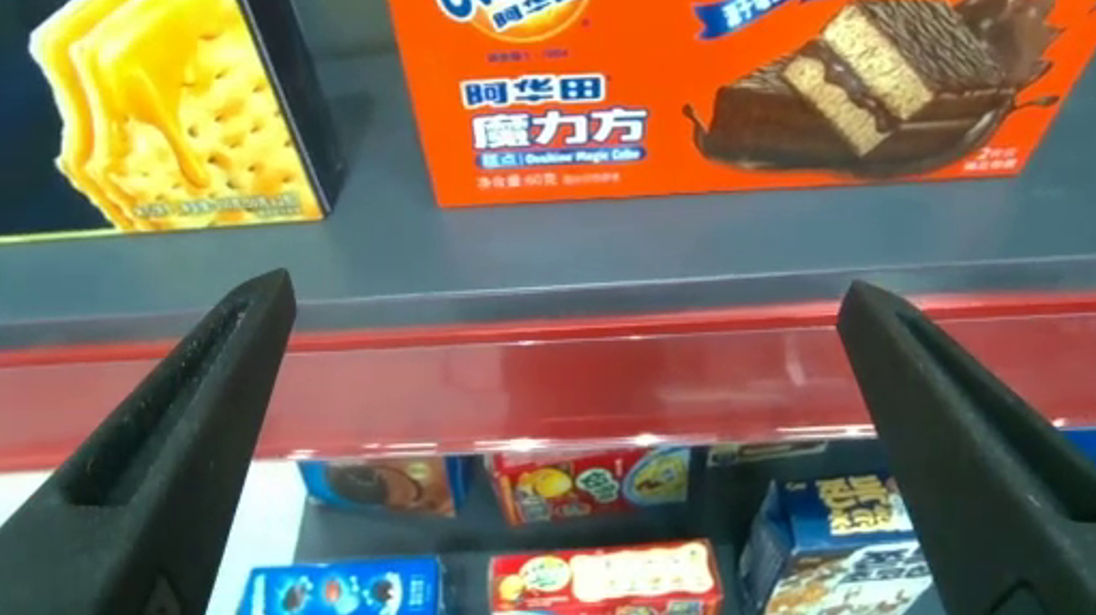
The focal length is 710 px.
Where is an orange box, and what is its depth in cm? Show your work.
Location: (766, 65)
Endpoints: (406, 77), (1079, 77)
Size in pixels = 1079 - 406 = 673 px
Real size ≈ 20.8 cm
Depth = focal length × real size / size in pixels = 710 × 20.8 / 673 = 21.9 cm
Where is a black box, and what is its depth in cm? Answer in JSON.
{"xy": [61, 97], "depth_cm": 22.5}
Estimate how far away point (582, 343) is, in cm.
22.1
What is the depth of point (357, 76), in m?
0.308
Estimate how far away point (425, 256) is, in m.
0.244
